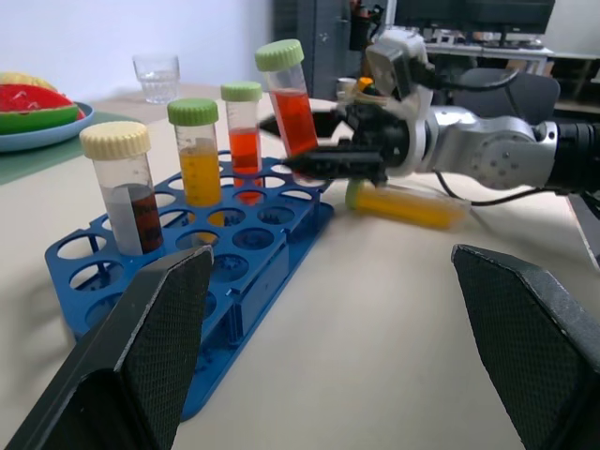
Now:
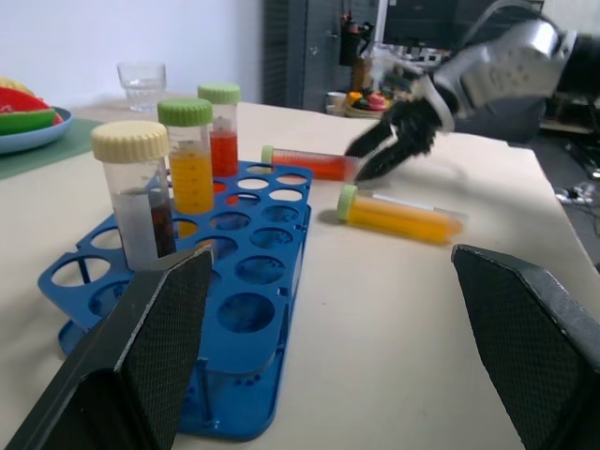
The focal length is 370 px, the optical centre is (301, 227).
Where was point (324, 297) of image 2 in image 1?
[334, 280]
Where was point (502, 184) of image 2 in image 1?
hidden
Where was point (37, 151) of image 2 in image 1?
[63, 145]
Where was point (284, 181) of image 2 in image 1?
hidden
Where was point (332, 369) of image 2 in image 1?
[340, 343]
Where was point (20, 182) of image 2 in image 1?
[49, 175]
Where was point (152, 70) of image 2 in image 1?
[165, 63]
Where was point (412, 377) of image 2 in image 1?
[412, 350]
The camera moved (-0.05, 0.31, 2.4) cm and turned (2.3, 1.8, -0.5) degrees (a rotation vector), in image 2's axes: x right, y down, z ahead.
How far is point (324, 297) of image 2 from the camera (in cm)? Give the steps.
Match in image 1: (334, 280)
Lens distortion: small
Corrected for the turn = (334, 280) rotated by (-2.3, -1.8, 0.5) degrees = (322, 295)
Shift in x = 322 - 324 = -2 px, too small to triangulate
Depth ≈ 26.6 cm
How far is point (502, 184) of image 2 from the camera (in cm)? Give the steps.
Match in image 1: hidden, so can't triangulate
Depth ≈ 48.4 cm
